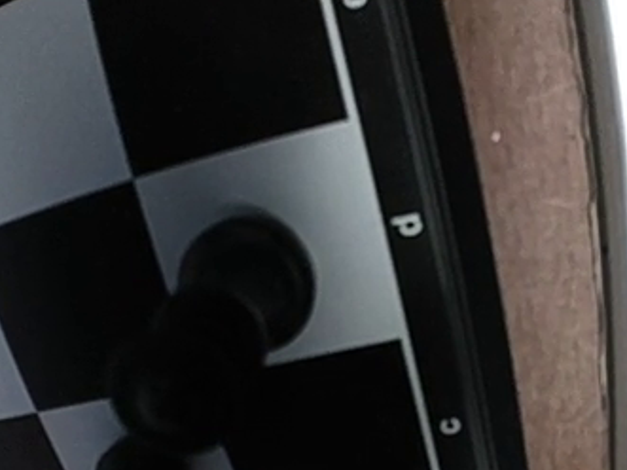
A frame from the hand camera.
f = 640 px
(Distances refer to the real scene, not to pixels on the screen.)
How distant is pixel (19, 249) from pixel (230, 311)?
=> ~2.0 in
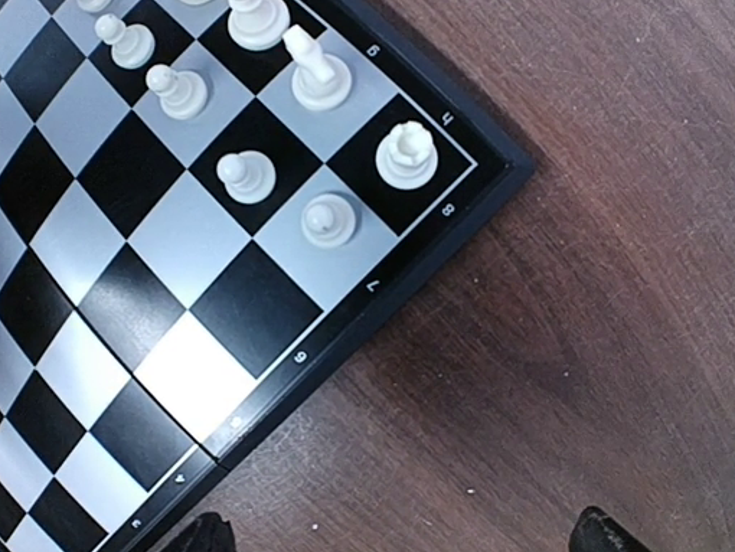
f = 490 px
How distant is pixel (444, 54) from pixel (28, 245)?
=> ~6.5 in
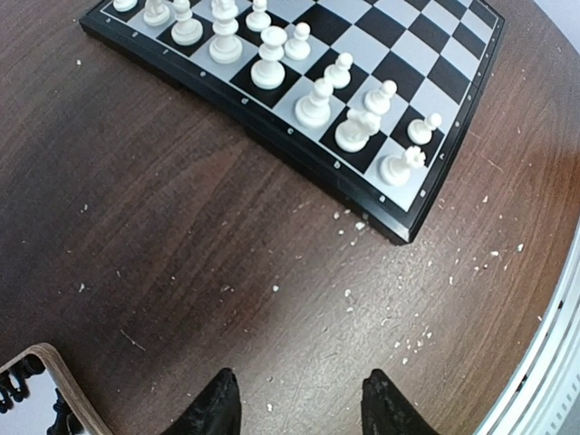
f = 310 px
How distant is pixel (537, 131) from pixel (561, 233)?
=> ~3.9 in
